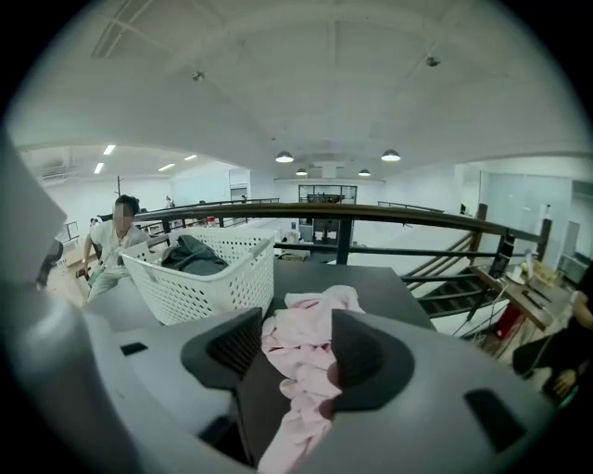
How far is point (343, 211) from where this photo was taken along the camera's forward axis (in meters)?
0.65

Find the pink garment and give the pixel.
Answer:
(310, 315)

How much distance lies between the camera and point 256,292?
276 millimetres

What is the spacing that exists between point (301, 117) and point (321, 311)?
4525 millimetres

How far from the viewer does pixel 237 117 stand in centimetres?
273.6

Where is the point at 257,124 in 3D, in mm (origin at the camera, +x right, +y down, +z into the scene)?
(-1174, -3316, 3262)

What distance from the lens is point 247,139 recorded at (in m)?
3.50

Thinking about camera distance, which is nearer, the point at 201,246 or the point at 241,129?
the point at 201,246

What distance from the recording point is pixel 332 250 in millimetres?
756

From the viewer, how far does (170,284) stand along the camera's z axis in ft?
0.56

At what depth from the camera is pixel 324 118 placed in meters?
3.10

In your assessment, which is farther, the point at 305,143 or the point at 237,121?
the point at 305,143

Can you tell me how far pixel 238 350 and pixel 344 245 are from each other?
69.5 cm

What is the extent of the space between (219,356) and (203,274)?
13.33 inches

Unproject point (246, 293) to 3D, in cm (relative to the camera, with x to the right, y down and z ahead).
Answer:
(-9.2, 9.4, 23.1)

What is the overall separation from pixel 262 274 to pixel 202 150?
141.91 inches

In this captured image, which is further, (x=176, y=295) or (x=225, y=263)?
(x=225, y=263)

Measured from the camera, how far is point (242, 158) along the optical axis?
12.256 feet
